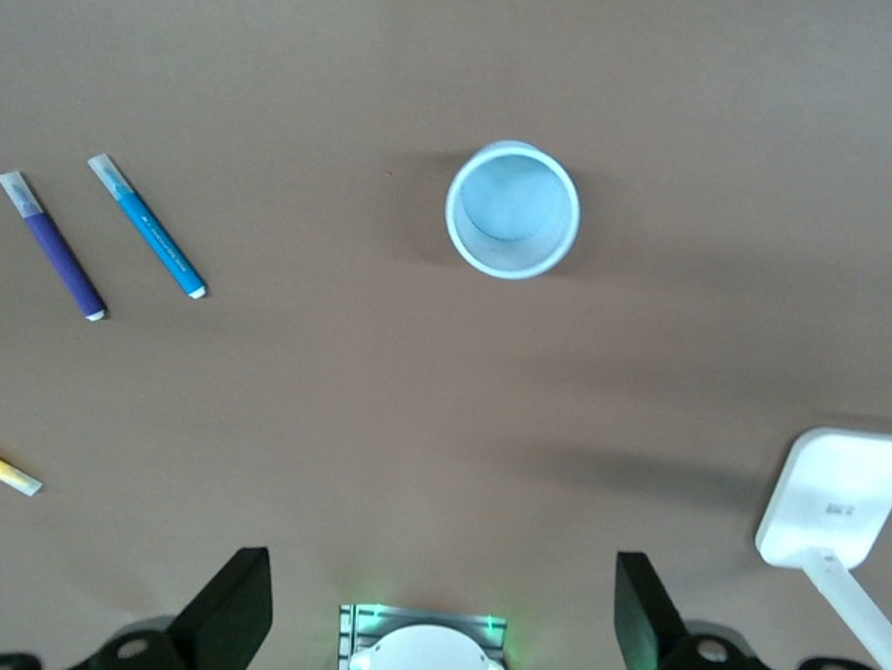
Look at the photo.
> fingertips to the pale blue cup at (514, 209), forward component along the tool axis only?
34.3 centimeters
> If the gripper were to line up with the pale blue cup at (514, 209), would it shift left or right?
right
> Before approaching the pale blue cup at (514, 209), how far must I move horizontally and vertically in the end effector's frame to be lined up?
right by 3.6 centimeters; up by 14.0 centimeters
